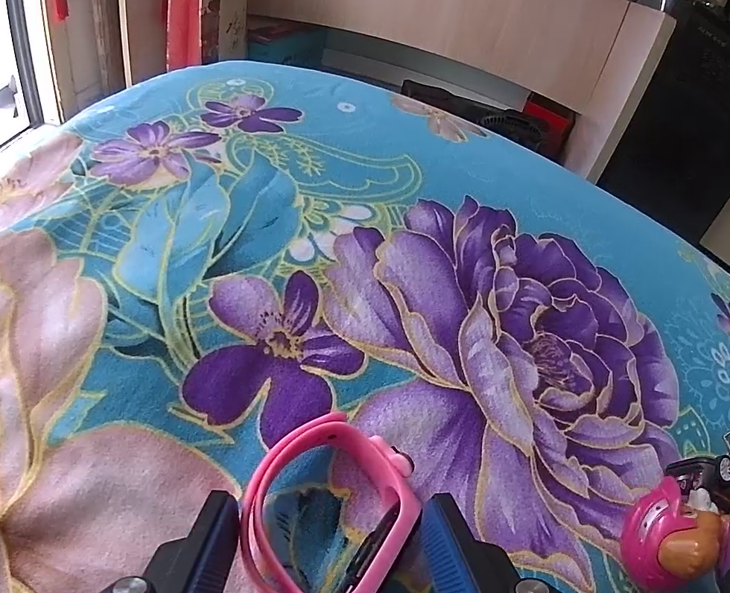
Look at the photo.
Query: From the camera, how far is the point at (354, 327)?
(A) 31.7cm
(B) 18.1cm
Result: B
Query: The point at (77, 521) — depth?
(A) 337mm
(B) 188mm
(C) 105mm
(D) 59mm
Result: C
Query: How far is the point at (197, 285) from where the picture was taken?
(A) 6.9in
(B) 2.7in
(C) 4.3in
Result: A
